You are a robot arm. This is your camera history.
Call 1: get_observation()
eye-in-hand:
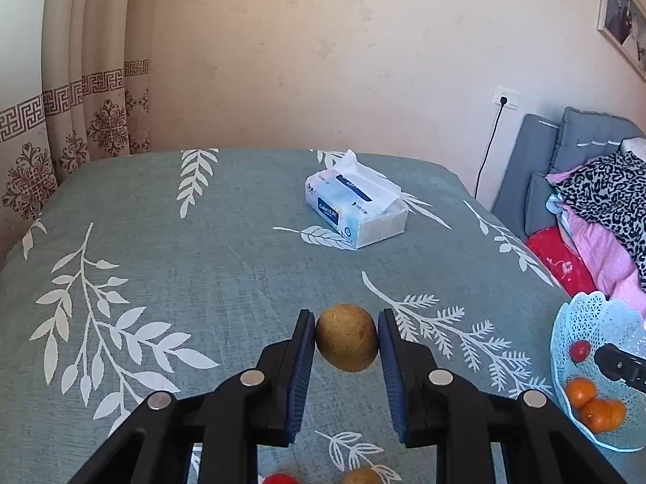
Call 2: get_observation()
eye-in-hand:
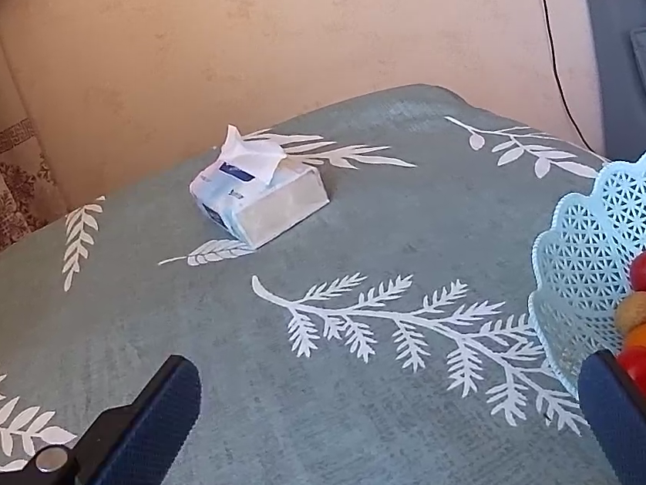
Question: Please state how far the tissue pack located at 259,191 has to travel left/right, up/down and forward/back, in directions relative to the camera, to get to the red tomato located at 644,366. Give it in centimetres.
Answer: right: 22.5, then down: 8.9, then back: 22.9

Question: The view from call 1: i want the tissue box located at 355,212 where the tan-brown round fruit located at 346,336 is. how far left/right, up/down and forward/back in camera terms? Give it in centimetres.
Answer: left: 1.1, then down: 7.2, then back: 27.3

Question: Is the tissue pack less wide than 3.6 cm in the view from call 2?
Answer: no

